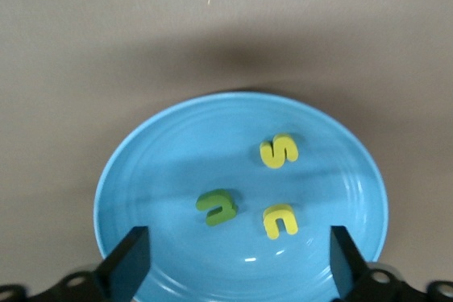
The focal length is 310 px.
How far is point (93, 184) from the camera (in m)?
0.225
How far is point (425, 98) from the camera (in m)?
0.210
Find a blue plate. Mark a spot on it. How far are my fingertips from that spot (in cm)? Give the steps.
Where the fingertips would meet: pixel (240, 233), depth ≈ 16.4 cm
Blue plate: pixel (197, 148), depth ≈ 21.1 cm
Ahead = object depth - fingertip depth = 21.1 - 16.4 = 4.7 cm
Right of the fingertips ≈ -3.2 cm
Down from the fingertips ≈ -4.0 cm
Straight-line distance = sqrt(ahead^2 + right^2 + down^2) = sqrt(4.7^2 + (-3.2)^2 + (-4.0)^2) = 7.0 cm
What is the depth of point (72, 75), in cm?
19.9
